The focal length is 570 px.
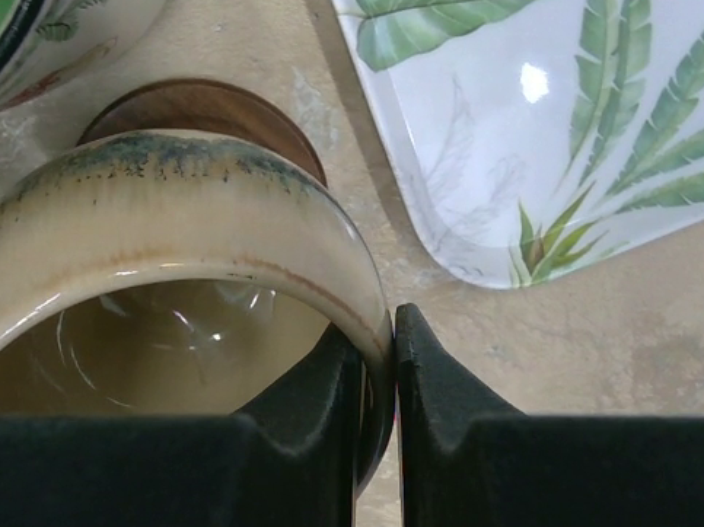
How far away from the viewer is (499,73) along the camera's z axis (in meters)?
0.20

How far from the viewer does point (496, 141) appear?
0.21 metres

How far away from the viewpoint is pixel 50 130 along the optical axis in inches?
7.69

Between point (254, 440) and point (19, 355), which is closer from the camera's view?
point (254, 440)

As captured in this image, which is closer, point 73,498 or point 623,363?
point 73,498

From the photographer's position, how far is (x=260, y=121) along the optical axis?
0.644ft

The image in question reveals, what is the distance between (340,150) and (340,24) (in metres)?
0.05

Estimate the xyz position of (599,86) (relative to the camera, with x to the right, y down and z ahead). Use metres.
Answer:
(0.093, -0.066, 0.208)

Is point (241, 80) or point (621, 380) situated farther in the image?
point (621, 380)

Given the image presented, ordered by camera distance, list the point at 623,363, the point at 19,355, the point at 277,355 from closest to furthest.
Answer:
the point at 19,355
the point at 277,355
the point at 623,363

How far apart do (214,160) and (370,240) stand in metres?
0.12

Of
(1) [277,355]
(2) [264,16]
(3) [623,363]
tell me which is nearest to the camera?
(1) [277,355]

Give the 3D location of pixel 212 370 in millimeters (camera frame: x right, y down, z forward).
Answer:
(-40, 30, 166)

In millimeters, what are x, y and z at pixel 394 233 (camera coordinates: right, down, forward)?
(17, -12, 229)

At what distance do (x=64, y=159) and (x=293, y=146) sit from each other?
3.71 inches

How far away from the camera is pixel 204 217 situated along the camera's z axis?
102 mm

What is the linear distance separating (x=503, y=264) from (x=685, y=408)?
0.510 feet

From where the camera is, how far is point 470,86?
202mm

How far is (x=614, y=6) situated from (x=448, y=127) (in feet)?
0.24

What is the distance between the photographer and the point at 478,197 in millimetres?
223

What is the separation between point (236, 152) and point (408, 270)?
5.14 inches

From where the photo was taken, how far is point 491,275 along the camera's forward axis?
8.80 inches

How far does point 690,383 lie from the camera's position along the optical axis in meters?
0.29
